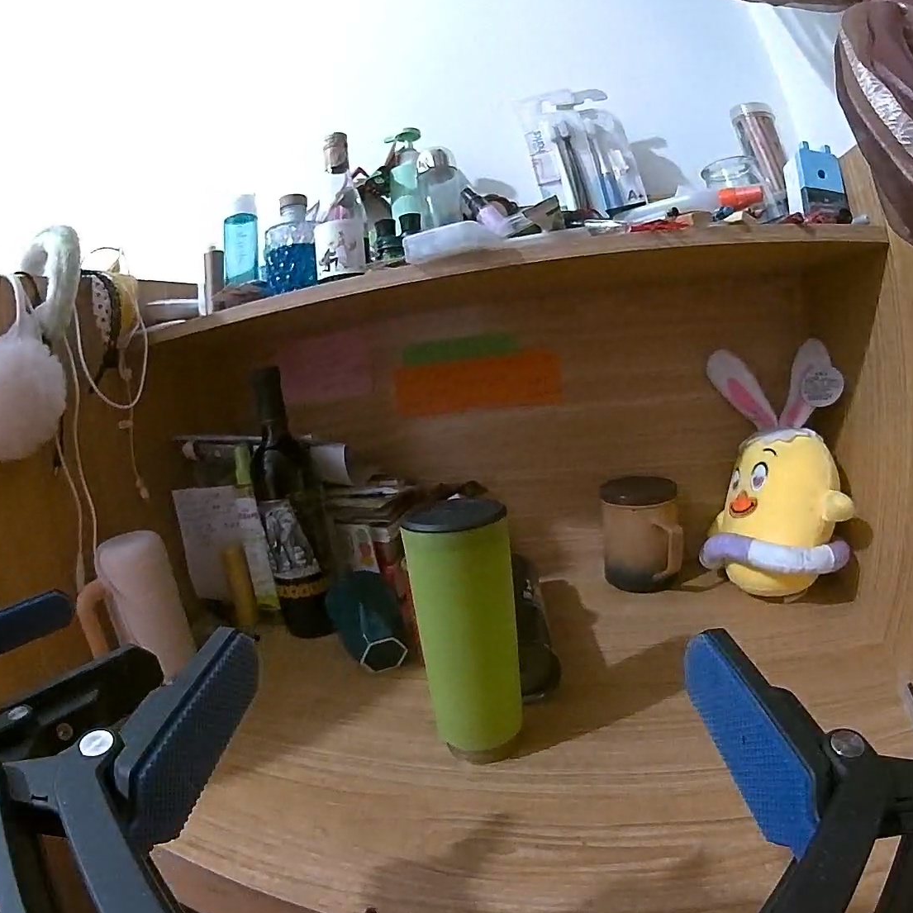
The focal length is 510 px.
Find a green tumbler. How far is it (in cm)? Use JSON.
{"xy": [458, 541], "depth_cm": 28.4}
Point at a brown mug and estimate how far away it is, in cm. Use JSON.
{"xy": [641, 515], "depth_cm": 51.9}
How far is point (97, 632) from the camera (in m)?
0.38
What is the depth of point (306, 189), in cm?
60.6
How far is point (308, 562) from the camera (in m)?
0.52
